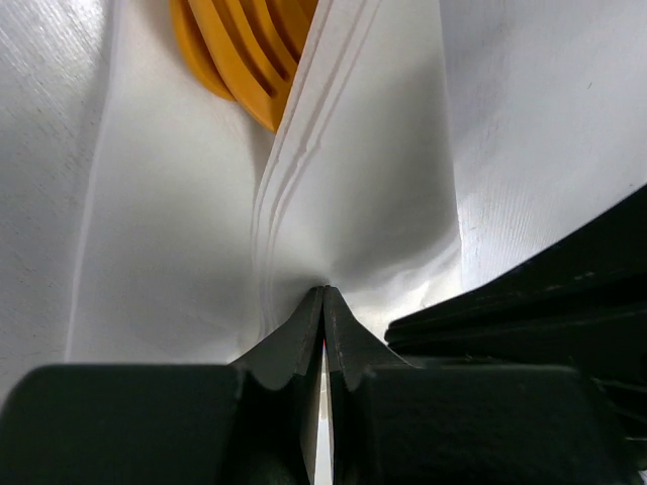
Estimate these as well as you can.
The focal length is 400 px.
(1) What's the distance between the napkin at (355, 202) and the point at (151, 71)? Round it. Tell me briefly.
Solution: Just about 7 centimetres.
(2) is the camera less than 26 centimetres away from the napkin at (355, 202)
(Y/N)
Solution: Y
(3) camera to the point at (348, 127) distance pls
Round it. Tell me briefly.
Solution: About 11 centimetres.
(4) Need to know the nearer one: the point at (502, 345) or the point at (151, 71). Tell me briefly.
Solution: the point at (151, 71)
